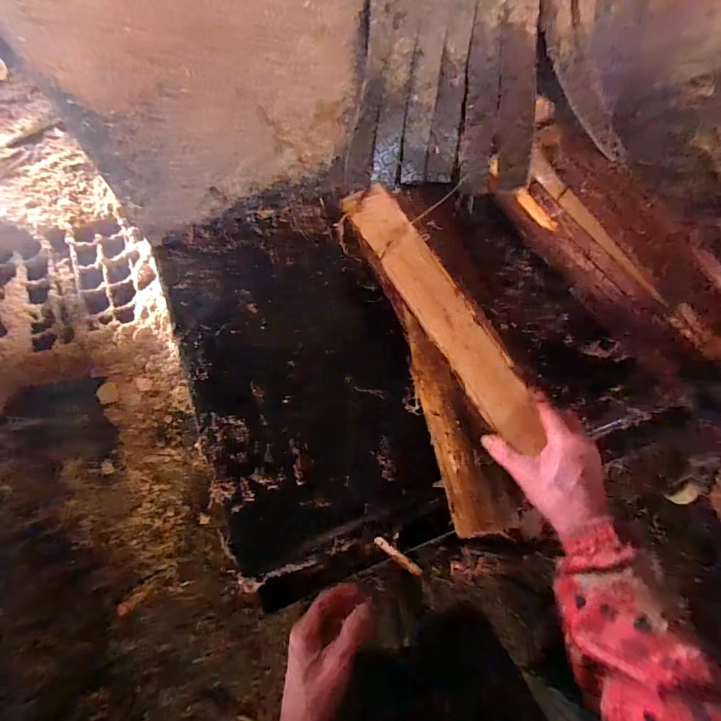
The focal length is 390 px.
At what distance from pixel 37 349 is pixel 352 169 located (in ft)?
5.035

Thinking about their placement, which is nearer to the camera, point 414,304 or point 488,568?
point 414,304

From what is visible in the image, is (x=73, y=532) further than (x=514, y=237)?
Yes

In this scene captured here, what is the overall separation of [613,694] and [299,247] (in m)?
0.634

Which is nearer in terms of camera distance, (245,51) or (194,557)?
(245,51)

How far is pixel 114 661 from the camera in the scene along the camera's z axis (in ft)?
3.532

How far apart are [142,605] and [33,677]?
34.7 centimetres

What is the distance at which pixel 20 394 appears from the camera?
56.47 inches

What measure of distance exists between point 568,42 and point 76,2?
0.567m

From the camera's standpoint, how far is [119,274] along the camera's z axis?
158.9cm

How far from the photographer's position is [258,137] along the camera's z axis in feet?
1.743

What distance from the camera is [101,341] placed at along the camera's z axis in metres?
1.434

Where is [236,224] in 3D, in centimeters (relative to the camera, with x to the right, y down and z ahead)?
(-20.6, -22.5, 63.2)

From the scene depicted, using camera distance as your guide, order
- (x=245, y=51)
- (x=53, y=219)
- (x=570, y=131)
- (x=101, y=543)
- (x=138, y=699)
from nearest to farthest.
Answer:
(x=245, y=51) → (x=570, y=131) → (x=138, y=699) → (x=101, y=543) → (x=53, y=219)

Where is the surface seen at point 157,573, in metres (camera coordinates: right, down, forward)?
(-0.639, 0.668, 1.184)

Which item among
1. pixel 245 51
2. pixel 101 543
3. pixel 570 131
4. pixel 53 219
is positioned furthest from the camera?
pixel 53 219

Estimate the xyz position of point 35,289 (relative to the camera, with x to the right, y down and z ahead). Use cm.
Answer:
(-137.7, -30.3, 157.6)

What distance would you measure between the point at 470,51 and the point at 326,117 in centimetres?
20.3

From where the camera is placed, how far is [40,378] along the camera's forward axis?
1.473 meters

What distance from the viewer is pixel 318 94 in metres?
0.516

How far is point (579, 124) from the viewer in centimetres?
53.8

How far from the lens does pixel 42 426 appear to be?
1.467m

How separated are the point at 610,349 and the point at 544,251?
165 millimetres
